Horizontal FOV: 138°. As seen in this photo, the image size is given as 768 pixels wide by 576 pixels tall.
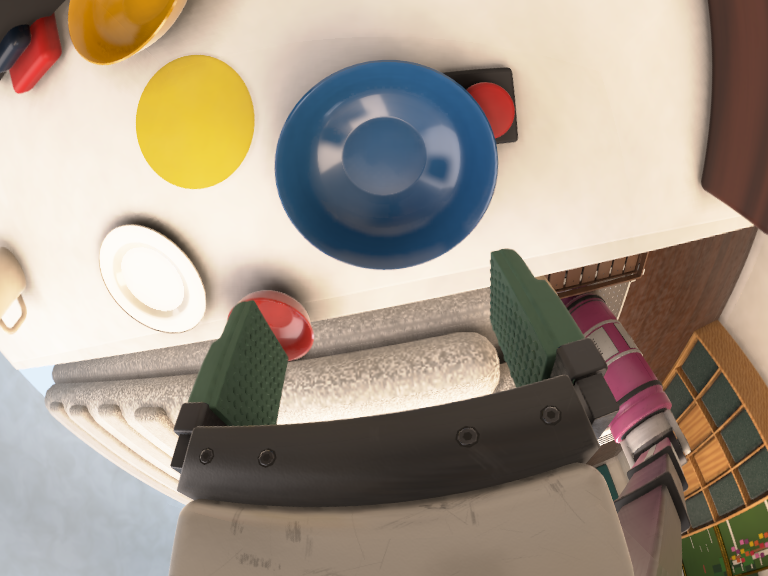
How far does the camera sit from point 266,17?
0.165 m

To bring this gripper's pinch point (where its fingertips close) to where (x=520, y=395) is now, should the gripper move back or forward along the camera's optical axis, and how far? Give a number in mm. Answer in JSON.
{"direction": "back", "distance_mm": 70}

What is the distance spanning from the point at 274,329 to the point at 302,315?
0.068 meters

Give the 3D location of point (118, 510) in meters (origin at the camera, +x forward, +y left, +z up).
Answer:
(2.423, 3.500, -2.933)

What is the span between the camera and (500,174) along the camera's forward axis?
255 millimetres

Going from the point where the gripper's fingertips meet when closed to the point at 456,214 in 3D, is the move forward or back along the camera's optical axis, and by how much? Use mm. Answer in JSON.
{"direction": "forward", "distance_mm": 108}

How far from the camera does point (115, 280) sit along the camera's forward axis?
0.282 metres

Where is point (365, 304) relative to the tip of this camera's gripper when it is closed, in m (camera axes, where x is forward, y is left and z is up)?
(0.207, 0.017, -0.008)

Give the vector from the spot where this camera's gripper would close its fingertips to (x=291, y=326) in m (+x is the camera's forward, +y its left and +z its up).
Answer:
(0.209, 0.099, -0.033)

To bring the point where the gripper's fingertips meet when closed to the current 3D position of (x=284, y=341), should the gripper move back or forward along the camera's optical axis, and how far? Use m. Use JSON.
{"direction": "forward", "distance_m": 0.215}

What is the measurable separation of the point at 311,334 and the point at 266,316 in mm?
60

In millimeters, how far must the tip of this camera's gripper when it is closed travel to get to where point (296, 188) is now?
133

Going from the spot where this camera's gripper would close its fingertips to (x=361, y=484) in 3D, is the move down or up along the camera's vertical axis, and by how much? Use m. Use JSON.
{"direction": "down", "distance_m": 0.028}

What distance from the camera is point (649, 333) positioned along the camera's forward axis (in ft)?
5.535

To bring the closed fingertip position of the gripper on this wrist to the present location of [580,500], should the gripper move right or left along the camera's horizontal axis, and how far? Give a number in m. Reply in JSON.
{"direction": "right", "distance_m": 0.037}

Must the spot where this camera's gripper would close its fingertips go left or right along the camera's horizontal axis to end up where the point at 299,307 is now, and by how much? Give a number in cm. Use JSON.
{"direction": "left", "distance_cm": 7.9}

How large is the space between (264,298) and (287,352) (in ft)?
0.279

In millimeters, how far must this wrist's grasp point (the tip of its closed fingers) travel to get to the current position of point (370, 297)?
202

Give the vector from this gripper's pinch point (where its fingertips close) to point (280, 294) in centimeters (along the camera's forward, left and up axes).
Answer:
(16.6, 9.7, 0.3)

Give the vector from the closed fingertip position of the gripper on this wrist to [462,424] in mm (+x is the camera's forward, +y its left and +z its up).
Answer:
(-72, -19, -18)
